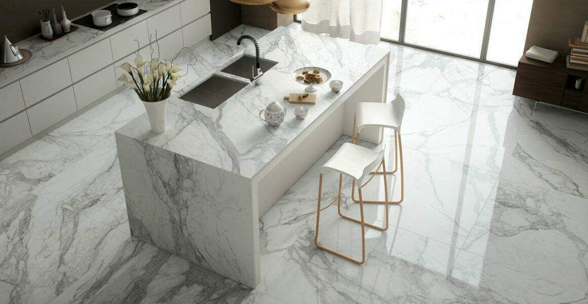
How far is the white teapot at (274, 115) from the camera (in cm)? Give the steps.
Edge pixels: (281, 104), (265, 123)
True size ≈ 15.7 cm
Apparent size = √((281 - 265)² + (123 - 104)²) = 25 px
Focal length ≈ 630 px
Depth = focal length × true size / apparent size = 630 × 15.7 / 25 = 395.6 cm
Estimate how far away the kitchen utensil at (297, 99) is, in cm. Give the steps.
Edge pixels: (283, 98), (316, 99)
True size ≈ 22.3 cm
Apparent size = √((316 - 283)² + (99 - 98)²) = 33 px
Depth = focal length × true size / apparent size = 630 × 22.3 / 33 = 425.7 cm
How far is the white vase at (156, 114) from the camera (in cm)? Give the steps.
Edge pixels: (155, 101), (155, 133)
True size ≈ 19.6 cm
Apparent size = 133 - 101 = 32 px
Depth = focal length × true size / apparent size = 630 × 19.6 / 32 = 385.9 cm
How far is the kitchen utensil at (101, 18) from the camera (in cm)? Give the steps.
Edge pixels: (91, 14), (112, 14)
True size ≈ 19.8 cm
Apparent size = 112 - 91 = 21 px
Depth = focal length × true size / apparent size = 630 × 19.8 / 21 = 594.0 cm
